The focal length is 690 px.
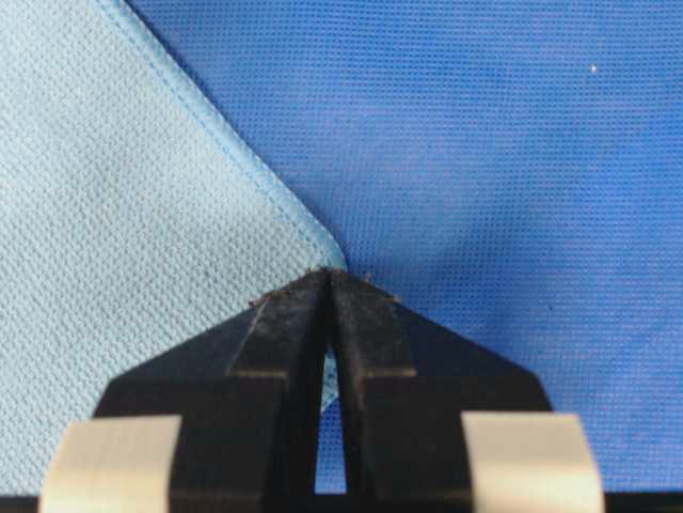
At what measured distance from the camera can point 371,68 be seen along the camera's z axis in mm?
159

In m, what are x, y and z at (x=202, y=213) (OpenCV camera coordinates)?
(-0.033, -0.013, 0.169)

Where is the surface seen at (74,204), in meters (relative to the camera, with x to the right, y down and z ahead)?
(-0.059, -0.014, 0.155)

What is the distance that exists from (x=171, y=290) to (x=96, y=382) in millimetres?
29

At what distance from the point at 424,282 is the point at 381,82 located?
1.84 inches

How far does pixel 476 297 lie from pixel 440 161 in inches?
1.25

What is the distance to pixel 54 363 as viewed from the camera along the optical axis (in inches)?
6.64

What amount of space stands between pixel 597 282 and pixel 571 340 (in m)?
0.01

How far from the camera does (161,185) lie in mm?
170

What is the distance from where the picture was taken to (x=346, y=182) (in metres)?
0.16

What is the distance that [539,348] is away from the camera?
0.15m

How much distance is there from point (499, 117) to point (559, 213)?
26mm

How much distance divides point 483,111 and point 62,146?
0.10 metres

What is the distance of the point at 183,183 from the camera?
0.557 ft

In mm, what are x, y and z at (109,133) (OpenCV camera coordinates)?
(-51, -30, 156)

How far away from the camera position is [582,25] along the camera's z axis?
159 millimetres

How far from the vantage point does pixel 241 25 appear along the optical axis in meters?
0.16

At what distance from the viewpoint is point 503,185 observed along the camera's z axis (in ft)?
0.52
